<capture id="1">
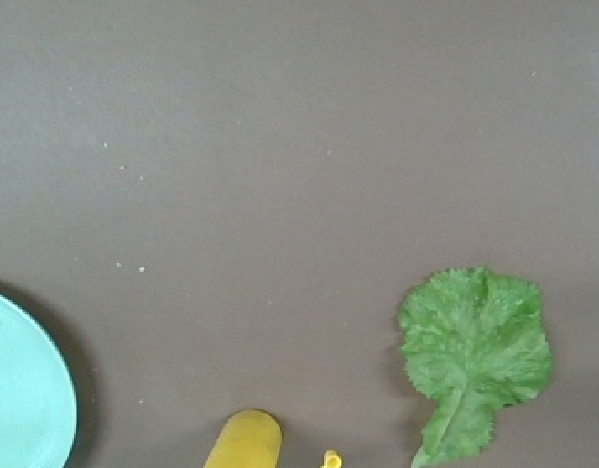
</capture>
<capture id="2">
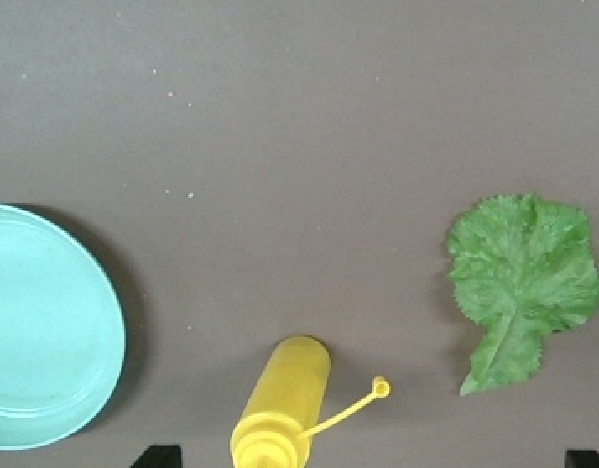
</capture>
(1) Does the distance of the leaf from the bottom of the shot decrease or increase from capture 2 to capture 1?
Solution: decrease
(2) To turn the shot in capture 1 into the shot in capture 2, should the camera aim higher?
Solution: no
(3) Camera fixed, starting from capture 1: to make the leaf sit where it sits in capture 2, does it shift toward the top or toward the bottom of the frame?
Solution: toward the top
